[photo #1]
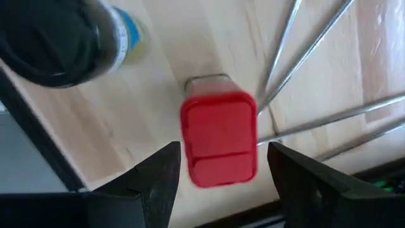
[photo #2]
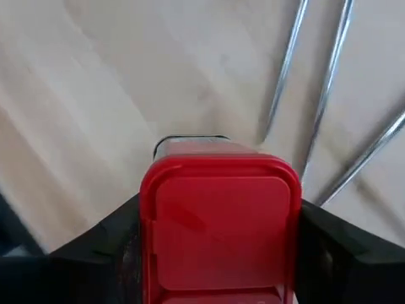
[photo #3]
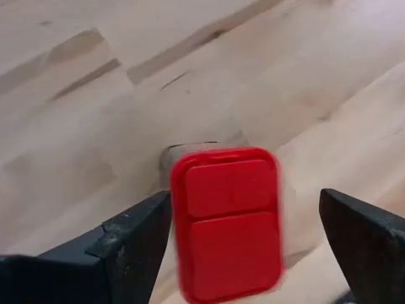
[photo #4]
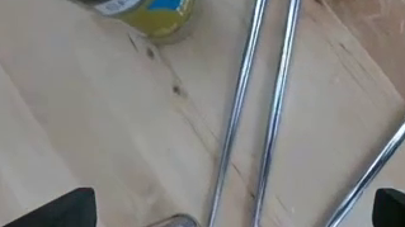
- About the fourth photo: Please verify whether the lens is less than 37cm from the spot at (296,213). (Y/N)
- Y
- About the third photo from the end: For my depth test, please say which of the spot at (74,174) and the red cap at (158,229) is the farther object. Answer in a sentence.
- Between the red cap at (158,229) and the spot at (74,174), the one that lies farther from the camera is the spot at (74,174).
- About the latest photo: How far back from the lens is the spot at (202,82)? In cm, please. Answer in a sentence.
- The estimated depth of the spot at (202,82) from the camera is 23.5cm.
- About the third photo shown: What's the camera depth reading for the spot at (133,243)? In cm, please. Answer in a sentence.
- Looking through the camera, the spot at (133,243) is about 7.3cm away.
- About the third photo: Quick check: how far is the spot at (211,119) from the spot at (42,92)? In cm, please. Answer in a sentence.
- The spot at (211,119) and the spot at (42,92) sit about 10.6cm from each other.
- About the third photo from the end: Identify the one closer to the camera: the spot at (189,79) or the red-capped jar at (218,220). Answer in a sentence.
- When the spot at (189,79) and the red-capped jar at (218,220) are compared by distance to the camera, the closer is the red-capped jar at (218,220).
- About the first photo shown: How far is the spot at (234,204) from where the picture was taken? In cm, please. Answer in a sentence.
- Measured from the camera, the spot at (234,204) is 25.7cm away.
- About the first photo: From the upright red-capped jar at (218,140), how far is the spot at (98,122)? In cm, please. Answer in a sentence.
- Going straight from the upright red-capped jar at (218,140) to the spot at (98,122) covers 14.2cm.
